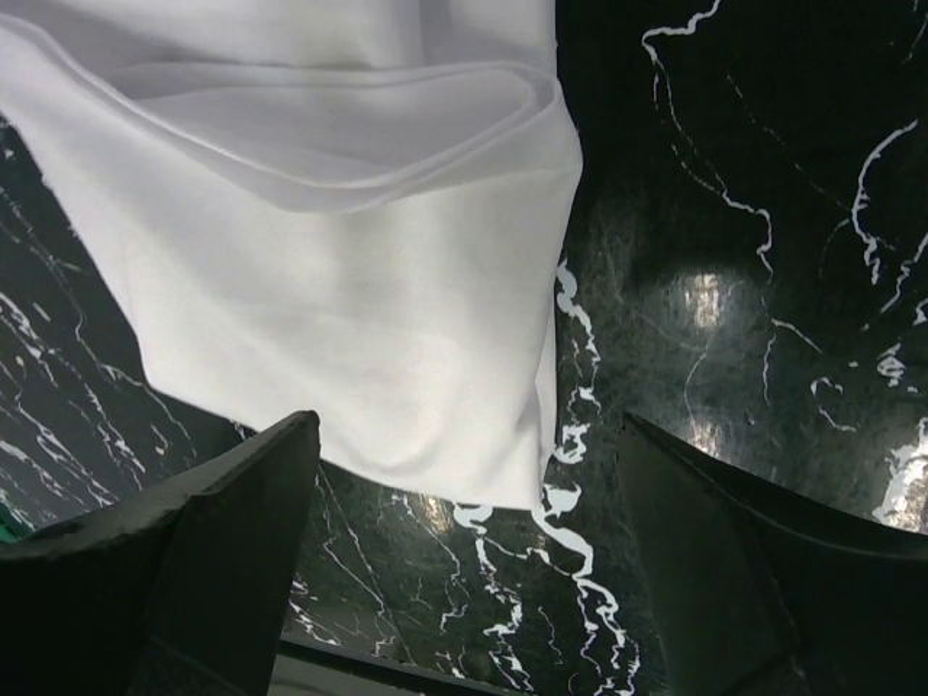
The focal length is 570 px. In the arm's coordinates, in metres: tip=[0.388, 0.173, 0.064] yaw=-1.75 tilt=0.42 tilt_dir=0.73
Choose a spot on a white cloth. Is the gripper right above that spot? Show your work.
White cloth: pixel (313, 195)
Spot straight below the gripper: (495, 368)
Offset right in the image ~ -0.048 m
Offset up in the image ~ 0.051 m
Image right, in the arm's axes = (cos(yaw), sin(yaw)) = (cos(-1.75), sin(-1.75)) = (-0.178, -0.984)
Image up, in the arm's axes = (-sin(yaw), cos(yaw)) = (0.984, -0.178)
Move = offset right * image right + offset up * image up = -0.048 * (-0.178, -0.984) + 0.051 * (0.984, -0.178) = (0.059, 0.038) m
Target = tip + move = (0.388, 0.173) + (0.059, 0.038) = (0.447, 0.211) m
Distance to move = sqrt(0.059**2 + 0.038**2) = 0.070 m
Lined up (within 0.02 m)? 0.070 >= 0.02, so no
